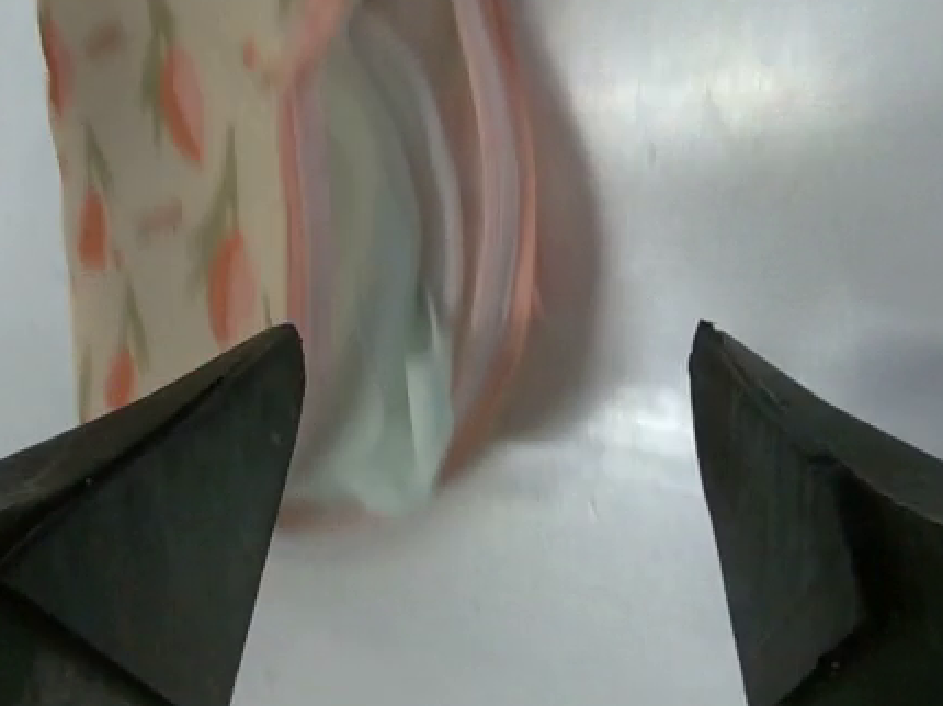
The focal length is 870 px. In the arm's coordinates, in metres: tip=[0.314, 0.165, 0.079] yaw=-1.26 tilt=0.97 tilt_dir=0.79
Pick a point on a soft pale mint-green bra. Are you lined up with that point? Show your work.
Soft pale mint-green bra: pixel (387, 402)
Going straight down, the gripper lands at: (668, 308)
Gap right in the picture: about -0.065 m
Gap up in the picture: about -0.025 m
Picture right, in the arm's axes = (cos(yaw), sin(yaw)) = (cos(-1.26), sin(-1.26)) = (0.306, -0.952)
Picture up, in the arm's axes = (-sin(yaw), cos(yaw)) = (0.952, 0.306)
Move = gap right * picture right + gap up * picture up = -0.065 * (0.306, -0.952) + (-0.025) * (0.952, 0.306) = (-0.044, 0.054) m
Goal = tip + move = (0.314, 0.165) + (-0.044, 0.054) = (0.270, 0.219) m
Distance to move = sqrt((-0.044)^2 + 0.054^2) = 0.070 m
Lined up (within 0.02 m)? 0.070 >= 0.02, so no
